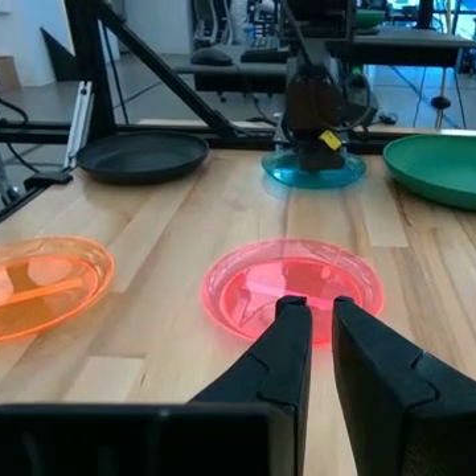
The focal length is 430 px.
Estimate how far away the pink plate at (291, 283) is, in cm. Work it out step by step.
Actual span ≈ 16.7 cm
Edges: (203, 281), (384, 301)
Span in the image = √((384 - 203)² + (301 - 281)²) = 182 px
Depth = focal length × actual span / span in the image = 430 × 16.7 / 182 = 39.5 cm
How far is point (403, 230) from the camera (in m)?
0.498
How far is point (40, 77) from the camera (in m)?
4.927
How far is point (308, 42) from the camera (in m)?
0.465
